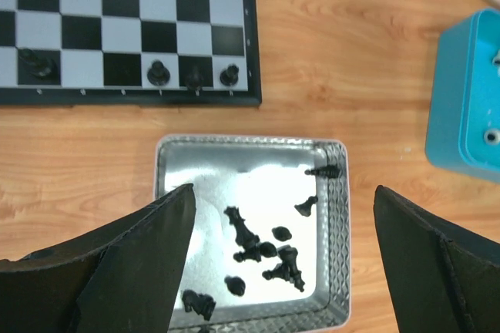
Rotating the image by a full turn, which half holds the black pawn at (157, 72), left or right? left
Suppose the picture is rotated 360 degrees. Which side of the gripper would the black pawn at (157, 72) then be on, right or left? left
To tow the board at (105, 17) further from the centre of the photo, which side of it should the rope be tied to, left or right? left
